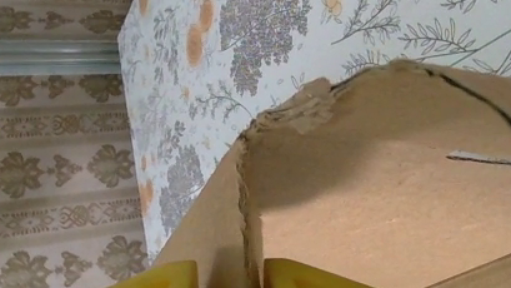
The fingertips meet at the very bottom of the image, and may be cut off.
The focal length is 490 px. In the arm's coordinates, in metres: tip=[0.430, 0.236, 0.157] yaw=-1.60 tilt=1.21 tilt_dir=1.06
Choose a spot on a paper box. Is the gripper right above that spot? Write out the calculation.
Paper box: pixel (409, 178)
Spot straight below the gripper: (231, 283)
Offset right in the image ≈ -0.019 m, after correcting for the viewing angle (in raw pixels, the point is right of the landing spot)
Offset up in the image ≈ 0.012 m
Image right, in the arm's axes = (cos(yaw), sin(yaw)) = (cos(-1.60), sin(-1.60)) = (-0.029, -1.000)
Image up, in the arm's axes = (-sin(yaw), cos(yaw)) = (1.000, -0.029)
Move = offset right * image right + offset up * image up = -0.019 * (-0.029, -1.000) + 0.012 * (1.000, -0.029) = (0.013, 0.019) m
Target = tip + move = (0.430, 0.236) + (0.013, 0.019) = (0.443, 0.255) m
Length of the move = sqrt(0.013^2 + 0.019^2) = 0.023 m
Lined up (within 0.02 m)? 0.023 >= 0.02, so no
